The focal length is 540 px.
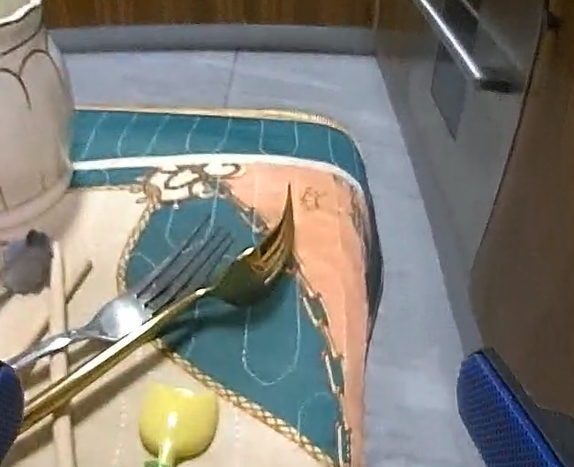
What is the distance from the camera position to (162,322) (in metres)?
0.188

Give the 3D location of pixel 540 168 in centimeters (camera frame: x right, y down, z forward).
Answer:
(28.1, -6.9, 55.2)

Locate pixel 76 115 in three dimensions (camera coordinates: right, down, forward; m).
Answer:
(-0.128, -0.072, 0.311)

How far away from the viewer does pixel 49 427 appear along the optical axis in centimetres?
16.0

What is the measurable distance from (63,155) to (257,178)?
9.5 centimetres

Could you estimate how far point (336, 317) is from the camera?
207mm

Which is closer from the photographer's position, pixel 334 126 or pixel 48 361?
pixel 48 361

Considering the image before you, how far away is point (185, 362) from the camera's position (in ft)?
0.610

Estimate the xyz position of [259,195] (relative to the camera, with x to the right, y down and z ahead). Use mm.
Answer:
(-13, -18, 257)

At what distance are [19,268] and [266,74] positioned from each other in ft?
4.610

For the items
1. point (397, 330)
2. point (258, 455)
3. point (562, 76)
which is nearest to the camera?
point (258, 455)

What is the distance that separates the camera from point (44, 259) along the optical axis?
21.1 cm

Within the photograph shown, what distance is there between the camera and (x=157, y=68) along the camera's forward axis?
5.063ft

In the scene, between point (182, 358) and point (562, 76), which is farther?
point (562, 76)

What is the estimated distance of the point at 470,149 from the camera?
79.0cm

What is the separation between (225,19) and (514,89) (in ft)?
3.822

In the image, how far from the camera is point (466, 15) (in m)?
0.772

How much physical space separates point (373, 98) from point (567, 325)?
3.495 feet

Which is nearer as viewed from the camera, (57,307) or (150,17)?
(57,307)

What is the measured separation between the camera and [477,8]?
718mm

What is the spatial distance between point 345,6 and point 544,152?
1173 mm

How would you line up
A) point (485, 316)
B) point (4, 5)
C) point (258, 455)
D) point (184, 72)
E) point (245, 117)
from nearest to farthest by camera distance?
point (258, 455), point (4, 5), point (245, 117), point (485, 316), point (184, 72)

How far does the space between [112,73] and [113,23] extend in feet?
0.642
